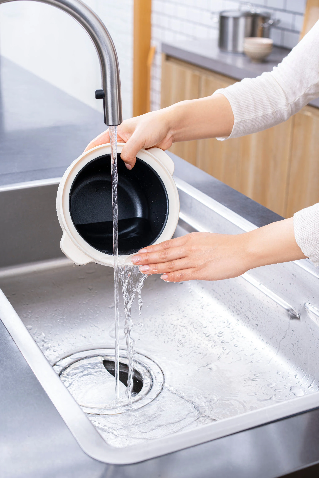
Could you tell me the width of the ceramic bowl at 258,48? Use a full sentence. Measured across, the ceramic bowl at 258,48 comes to 10 centimetres.
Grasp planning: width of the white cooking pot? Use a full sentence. The breadth of the white cooking pot is about 19 centimetres.
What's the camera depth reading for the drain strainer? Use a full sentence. The distance from the camera to the drain strainer is 153 centimetres.
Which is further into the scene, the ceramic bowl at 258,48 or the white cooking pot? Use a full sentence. Checking the ceramic bowl at 258,48 against the white cooking pot, the farther from the camera turns out to be the ceramic bowl.
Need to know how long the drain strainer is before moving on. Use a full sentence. Judging from the image, the drain strainer is about 18 centimetres long.
